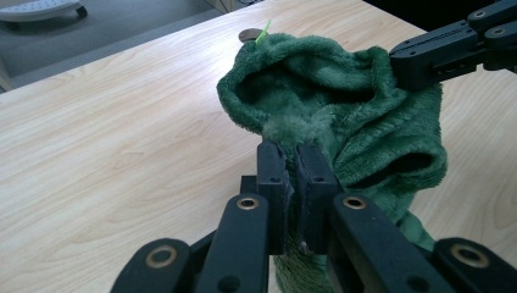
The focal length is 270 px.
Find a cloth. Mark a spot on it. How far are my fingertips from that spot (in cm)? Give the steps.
Where the fingertips would meet: pixel (281, 164), depth ≈ 11.4 cm
Cloth: pixel (306, 92), depth ≈ 16.0 cm
Ahead = object depth − fingertip depth = 16.0 − 11.4 = 4.6 cm
Right of the fingertips ≈ 1.9 cm
Down from the fingertips ≈ -4.0 cm
Total distance = √(ahead² + right² + down²) = √(4.6² + 1.9² + (-4.0)²) = 6.4 cm
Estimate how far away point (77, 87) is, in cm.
33.5
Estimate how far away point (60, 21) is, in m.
1.406
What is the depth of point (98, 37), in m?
1.328
